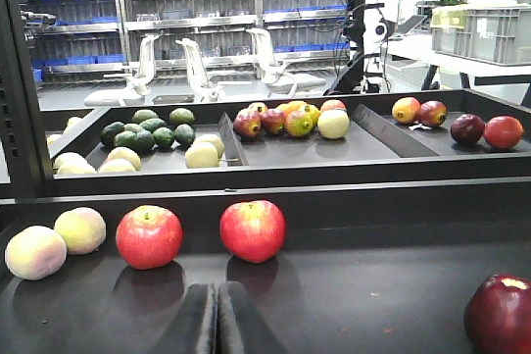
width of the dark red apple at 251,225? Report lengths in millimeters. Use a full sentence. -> The real width of the dark red apple at 251,225 is roughly 97 mm.
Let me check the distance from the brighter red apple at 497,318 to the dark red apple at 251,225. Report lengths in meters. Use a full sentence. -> A straight line from the brighter red apple at 497,318 to the dark red apple at 251,225 would be 0.321 m long.
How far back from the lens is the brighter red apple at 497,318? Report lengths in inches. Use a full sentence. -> The distance from the camera to the brighter red apple at 497,318 is 18.7 in.
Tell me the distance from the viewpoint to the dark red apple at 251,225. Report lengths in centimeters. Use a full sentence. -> The dark red apple at 251,225 sits 69.4 cm from the camera.
